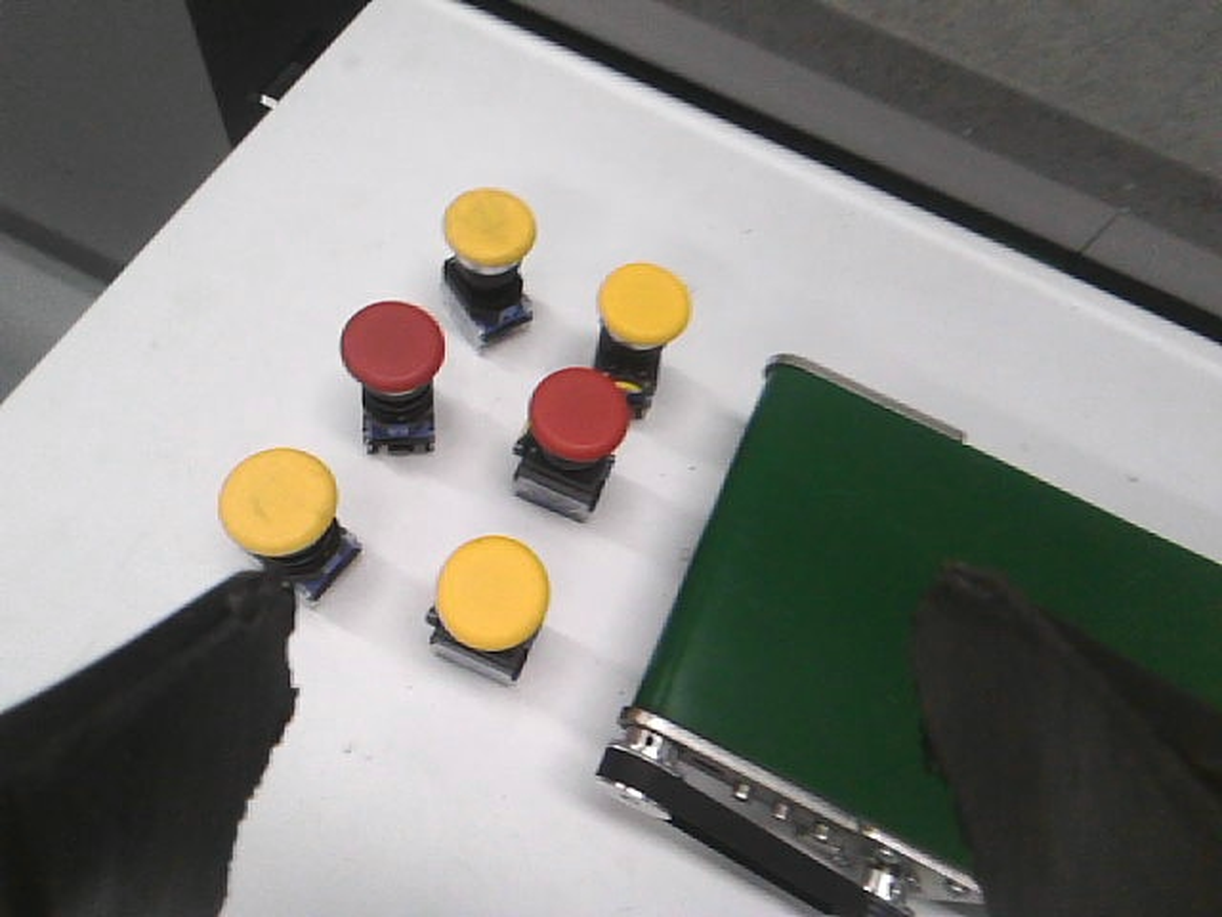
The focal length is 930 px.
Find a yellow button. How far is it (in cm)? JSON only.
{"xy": [491, 595], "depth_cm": 31.4}
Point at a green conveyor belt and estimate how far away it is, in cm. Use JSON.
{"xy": [898, 595], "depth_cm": 34.2}
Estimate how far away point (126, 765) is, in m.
0.08
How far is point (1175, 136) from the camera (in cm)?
42.8
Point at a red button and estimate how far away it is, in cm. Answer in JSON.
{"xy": [577, 413], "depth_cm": 34.9}
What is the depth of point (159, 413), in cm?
40.1
